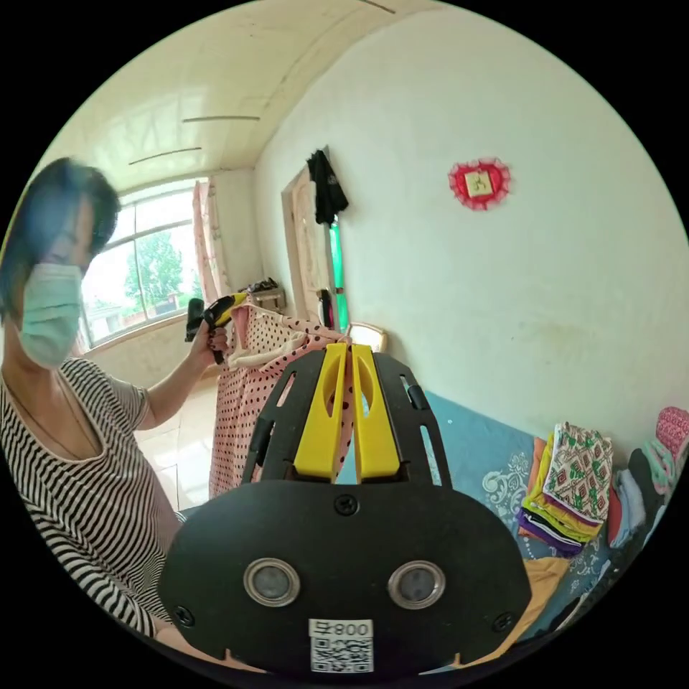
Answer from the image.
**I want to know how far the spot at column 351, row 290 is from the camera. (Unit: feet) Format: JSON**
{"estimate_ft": 4.7}

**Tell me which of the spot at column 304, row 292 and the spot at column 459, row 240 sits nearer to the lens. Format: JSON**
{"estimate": "spot at column 459, row 240"}

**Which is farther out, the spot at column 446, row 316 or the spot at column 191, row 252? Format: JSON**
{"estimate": "spot at column 191, row 252"}

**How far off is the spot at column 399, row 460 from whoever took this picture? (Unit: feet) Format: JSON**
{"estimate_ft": 0.2}

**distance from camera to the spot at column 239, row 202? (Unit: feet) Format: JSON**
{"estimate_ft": 8.0}

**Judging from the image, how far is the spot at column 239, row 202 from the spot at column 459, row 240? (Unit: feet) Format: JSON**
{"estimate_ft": 11.1}

